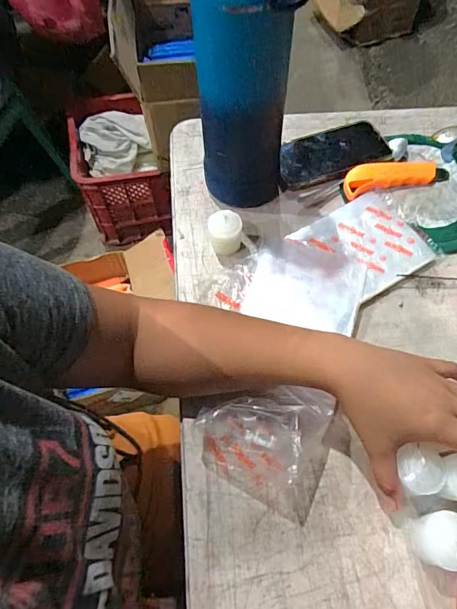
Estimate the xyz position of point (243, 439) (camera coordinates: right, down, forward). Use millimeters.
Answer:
(14, 119, 369)

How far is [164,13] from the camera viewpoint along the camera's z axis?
3.748 ft

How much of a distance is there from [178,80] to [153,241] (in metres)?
0.378

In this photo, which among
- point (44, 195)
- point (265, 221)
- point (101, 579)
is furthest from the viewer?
point (44, 195)

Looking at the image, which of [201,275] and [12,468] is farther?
[201,275]

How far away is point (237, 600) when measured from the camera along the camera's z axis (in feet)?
1.062

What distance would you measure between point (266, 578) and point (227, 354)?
177mm

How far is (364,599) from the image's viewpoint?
0.316 m

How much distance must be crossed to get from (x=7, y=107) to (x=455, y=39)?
1.950 metres

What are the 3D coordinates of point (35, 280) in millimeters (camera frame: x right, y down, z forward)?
(-128, -17, 282)

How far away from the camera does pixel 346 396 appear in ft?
1.041

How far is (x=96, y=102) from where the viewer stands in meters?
1.244

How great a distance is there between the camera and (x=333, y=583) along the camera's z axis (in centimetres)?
32.3

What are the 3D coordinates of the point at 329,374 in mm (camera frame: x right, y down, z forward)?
(80, 54, 320)

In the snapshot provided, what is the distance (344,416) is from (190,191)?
1.075 feet

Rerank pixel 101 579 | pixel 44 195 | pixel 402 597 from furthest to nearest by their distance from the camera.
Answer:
1. pixel 44 195
2. pixel 402 597
3. pixel 101 579

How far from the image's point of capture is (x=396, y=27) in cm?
180.4

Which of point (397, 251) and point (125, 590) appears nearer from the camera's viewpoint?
point (125, 590)

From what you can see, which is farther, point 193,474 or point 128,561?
point 193,474

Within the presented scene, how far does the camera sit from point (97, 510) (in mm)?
289

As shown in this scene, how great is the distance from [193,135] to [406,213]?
30.5 centimetres

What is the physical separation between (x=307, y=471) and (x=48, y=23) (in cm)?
125.4

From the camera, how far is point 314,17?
1804mm
